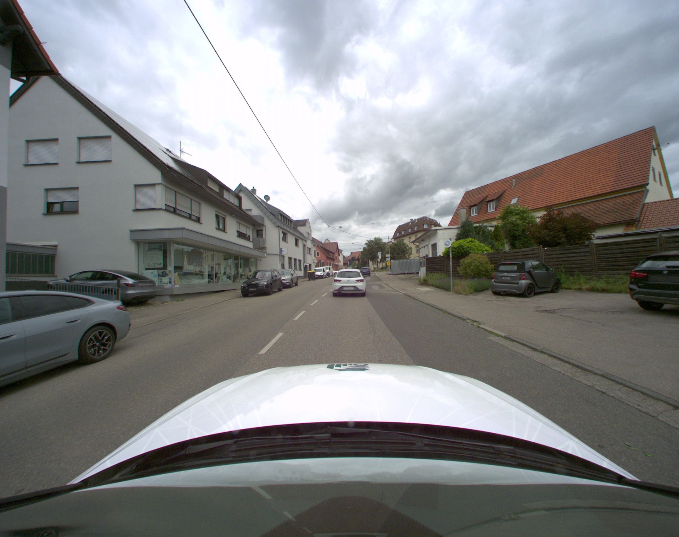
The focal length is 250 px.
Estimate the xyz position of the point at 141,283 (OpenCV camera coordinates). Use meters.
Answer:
(-9.61, 0.79, 12.01)

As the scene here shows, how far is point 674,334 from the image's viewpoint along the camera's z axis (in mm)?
4883

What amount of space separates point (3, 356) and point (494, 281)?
13890mm

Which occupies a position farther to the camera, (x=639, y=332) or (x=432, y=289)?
(x=432, y=289)

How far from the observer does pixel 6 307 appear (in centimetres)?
383

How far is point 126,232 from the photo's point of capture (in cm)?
1376

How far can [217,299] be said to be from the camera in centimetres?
1408

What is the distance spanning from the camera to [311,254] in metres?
49.1

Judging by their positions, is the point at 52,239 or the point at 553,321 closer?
the point at 553,321

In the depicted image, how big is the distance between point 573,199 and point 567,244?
18510 millimetres

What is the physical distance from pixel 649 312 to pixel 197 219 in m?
21.3

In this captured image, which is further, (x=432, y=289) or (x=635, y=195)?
(x=635, y=195)

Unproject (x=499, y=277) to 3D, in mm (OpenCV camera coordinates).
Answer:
(6835, 443, 11204)

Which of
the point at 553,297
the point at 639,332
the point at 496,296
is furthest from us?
the point at 496,296

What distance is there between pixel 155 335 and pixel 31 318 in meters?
3.03

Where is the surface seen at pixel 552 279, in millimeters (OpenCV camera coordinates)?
(8921, 535, 10893)

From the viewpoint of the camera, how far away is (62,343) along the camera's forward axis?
4.20 metres

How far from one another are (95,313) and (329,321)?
4939mm

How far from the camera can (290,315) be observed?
27.1 feet

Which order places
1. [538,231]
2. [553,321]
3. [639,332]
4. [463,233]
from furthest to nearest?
[463,233], [538,231], [553,321], [639,332]

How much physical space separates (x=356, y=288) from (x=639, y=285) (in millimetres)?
9173

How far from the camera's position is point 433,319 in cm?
738

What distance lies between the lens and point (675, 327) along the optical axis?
17.4ft
